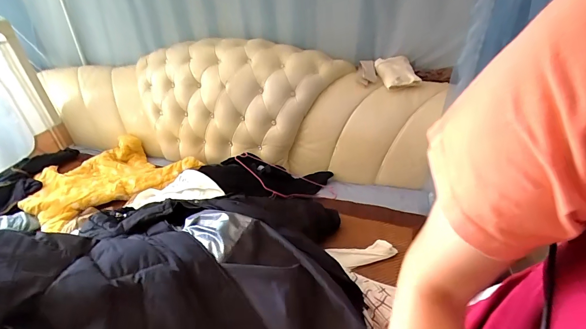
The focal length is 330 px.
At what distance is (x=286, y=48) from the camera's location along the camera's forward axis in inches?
45.66

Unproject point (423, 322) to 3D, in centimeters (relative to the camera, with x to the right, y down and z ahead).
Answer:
(11.9, 14.4, 29.8)

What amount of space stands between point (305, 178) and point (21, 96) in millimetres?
1160

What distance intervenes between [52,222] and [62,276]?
0.729 m

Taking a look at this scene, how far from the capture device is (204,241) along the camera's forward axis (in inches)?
24.77

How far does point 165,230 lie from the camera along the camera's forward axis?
694mm

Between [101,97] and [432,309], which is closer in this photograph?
[432,309]

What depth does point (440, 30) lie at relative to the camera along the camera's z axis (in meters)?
1.191

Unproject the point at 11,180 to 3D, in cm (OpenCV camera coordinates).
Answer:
(-103.3, 5.9, 119.5)

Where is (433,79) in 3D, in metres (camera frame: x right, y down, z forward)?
(0.496, -0.300, 1.147)

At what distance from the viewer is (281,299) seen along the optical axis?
21.31 inches

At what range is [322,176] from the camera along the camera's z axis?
1.225 m

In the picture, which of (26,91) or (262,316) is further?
(26,91)

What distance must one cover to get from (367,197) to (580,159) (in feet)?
3.274

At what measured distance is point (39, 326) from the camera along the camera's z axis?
1.372ft

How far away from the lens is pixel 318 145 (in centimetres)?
120.8

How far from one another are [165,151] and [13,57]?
0.619 m

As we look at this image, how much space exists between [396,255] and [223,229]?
557mm

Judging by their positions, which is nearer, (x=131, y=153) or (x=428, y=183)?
(x=428, y=183)

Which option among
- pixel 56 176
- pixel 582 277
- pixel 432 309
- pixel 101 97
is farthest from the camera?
pixel 101 97

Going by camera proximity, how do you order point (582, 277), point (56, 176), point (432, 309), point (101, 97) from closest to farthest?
point (582, 277) → point (432, 309) → point (56, 176) → point (101, 97)

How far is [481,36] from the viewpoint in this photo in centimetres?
78.4

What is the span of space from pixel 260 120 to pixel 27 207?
847mm
